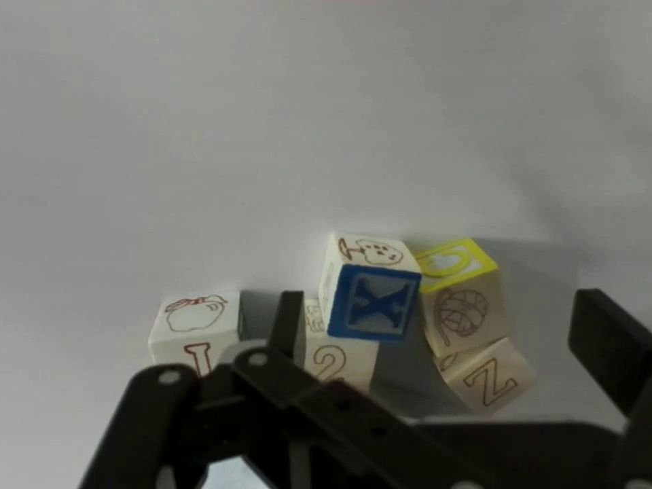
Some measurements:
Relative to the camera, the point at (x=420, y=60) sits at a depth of 6.7 inches.
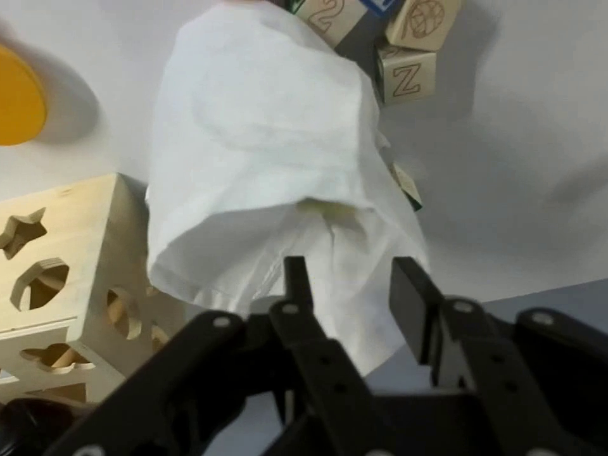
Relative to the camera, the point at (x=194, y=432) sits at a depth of 3.9 inches.
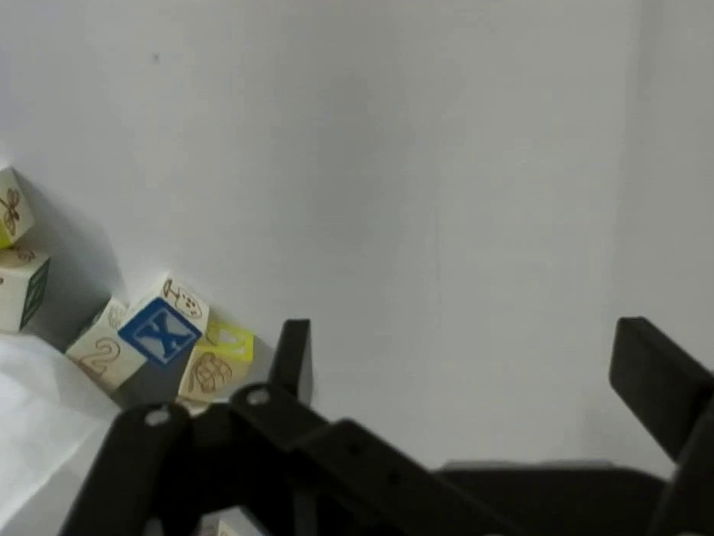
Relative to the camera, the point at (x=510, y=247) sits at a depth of 12.3 inches.
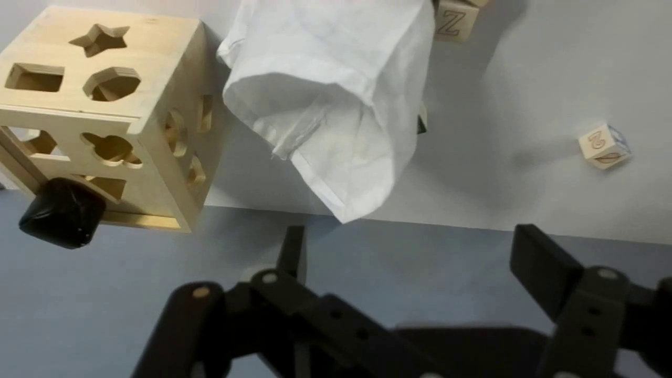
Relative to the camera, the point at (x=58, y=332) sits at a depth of 18.7 inches.
